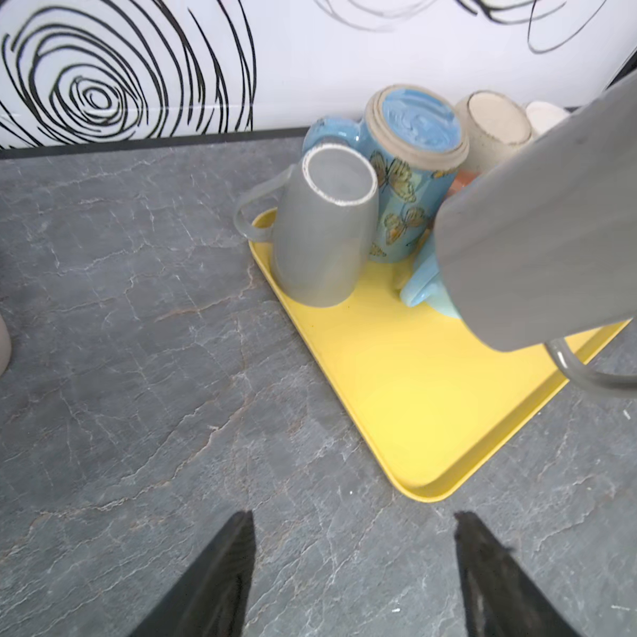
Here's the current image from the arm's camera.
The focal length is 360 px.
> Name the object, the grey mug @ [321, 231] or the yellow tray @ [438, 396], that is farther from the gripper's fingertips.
The yellow tray
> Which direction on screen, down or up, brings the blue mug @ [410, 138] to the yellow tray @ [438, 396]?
Down
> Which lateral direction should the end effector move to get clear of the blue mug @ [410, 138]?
Left
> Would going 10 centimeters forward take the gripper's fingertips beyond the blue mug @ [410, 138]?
No
